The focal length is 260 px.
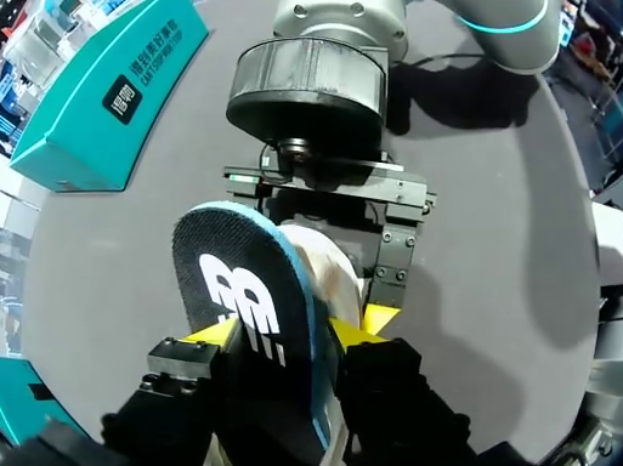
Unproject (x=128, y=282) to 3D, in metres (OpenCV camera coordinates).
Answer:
(-0.209, 0.058, 0.237)

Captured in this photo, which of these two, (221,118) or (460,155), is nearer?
(460,155)

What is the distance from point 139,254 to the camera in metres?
0.244

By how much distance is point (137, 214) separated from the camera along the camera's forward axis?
261 millimetres

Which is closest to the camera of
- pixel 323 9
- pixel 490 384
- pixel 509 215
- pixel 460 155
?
pixel 323 9

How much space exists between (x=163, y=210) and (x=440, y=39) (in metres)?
0.452

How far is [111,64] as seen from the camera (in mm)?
196

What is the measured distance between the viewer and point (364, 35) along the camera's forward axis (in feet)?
0.390

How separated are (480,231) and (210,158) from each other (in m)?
0.283

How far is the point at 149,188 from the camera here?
10.57 inches

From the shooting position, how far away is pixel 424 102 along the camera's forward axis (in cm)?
23.9

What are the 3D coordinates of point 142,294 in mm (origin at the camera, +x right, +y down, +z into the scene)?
(-181, 68, 230)

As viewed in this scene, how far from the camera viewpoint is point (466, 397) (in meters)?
0.155

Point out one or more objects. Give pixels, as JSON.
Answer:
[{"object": "insole", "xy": [249, 302]}]

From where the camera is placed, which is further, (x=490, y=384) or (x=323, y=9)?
(x=490, y=384)

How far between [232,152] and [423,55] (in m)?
0.283

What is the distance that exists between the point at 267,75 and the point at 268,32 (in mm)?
381

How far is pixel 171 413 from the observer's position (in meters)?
0.051
